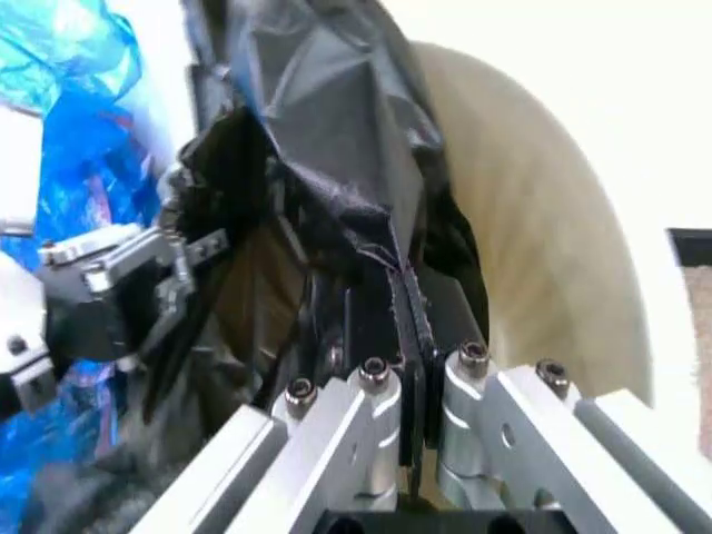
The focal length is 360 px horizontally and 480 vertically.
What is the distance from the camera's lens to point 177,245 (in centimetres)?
19.9

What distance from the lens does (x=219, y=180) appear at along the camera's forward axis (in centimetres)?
22.6

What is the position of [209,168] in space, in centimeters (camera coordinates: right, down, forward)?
(-8.7, -4.6, 22.2)

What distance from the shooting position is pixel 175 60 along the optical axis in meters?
0.547

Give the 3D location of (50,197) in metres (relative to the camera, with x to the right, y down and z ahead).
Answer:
(-0.438, -0.079, 0.525)

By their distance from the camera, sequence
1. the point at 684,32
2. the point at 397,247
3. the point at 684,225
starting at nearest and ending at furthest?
the point at 397,247 → the point at 684,32 → the point at 684,225

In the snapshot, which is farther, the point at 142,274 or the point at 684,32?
the point at 684,32

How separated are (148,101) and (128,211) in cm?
14.7

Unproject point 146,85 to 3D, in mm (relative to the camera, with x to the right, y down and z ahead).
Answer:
(-338, -229, 595)

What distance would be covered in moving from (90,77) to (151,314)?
0.485 meters

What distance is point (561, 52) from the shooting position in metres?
0.390

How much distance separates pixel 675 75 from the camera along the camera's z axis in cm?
37.0

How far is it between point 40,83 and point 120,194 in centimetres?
14.7

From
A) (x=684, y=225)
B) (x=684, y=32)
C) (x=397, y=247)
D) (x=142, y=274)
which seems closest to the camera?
(x=397, y=247)

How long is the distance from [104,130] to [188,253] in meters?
0.482

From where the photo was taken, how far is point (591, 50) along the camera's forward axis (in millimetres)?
380

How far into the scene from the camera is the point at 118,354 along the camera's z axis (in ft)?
0.561

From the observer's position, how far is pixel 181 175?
0.218 m

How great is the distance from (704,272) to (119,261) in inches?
26.44

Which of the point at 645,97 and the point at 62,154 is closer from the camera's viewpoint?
the point at 645,97

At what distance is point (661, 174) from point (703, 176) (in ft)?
0.134

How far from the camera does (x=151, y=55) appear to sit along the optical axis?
55.4 cm
